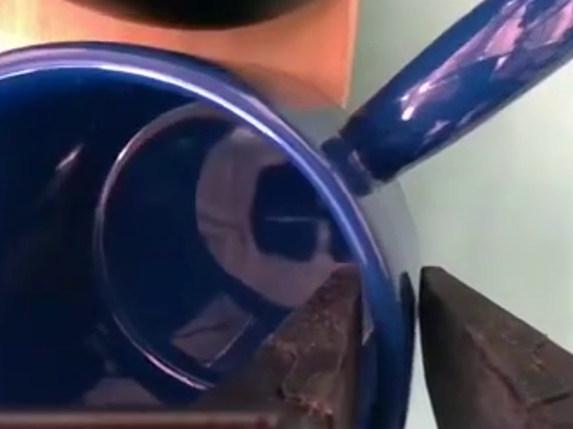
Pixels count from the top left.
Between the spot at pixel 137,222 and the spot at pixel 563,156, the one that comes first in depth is the spot at pixel 137,222.
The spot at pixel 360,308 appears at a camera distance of 8.7 cm.
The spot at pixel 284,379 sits 6.4 cm from the camera.
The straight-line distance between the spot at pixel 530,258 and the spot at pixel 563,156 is 4.0 cm.
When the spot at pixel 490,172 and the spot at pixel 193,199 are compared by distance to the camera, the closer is the spot at pixel 193,199.
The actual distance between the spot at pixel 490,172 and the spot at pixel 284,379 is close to 16.1 cm.
